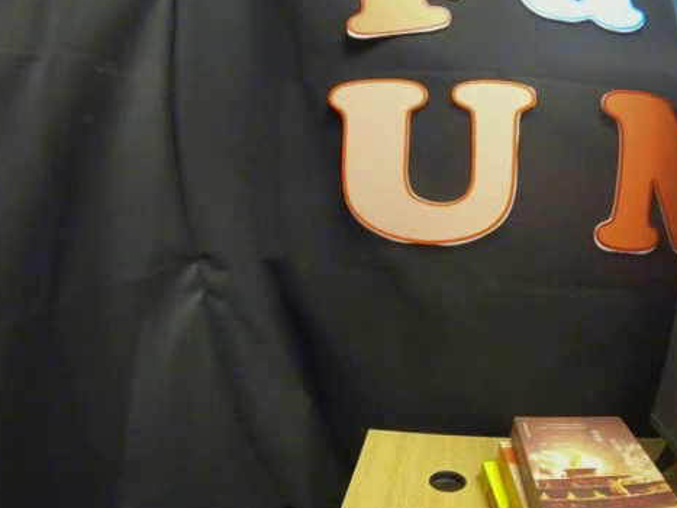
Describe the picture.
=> A black backdrop with large cut-out letters, including a cream U with an orange edge, hangs behind a light wooden surface holding a few stacked books.
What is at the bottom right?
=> It is a small stack of books, with a brown-covered one on top.
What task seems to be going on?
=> No clear task can be made out, as nothing is being handled in view.
Looking at this photo, what's the depth of pixel (121, 86)?
=> I'd say 65.0 centimeters.
Pixel (121, 86) from the books @ (597, 481), distance?
=> About 92.4 centimeters.
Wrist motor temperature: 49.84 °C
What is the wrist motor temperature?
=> The wrist motor temperature is 49.84 °C.
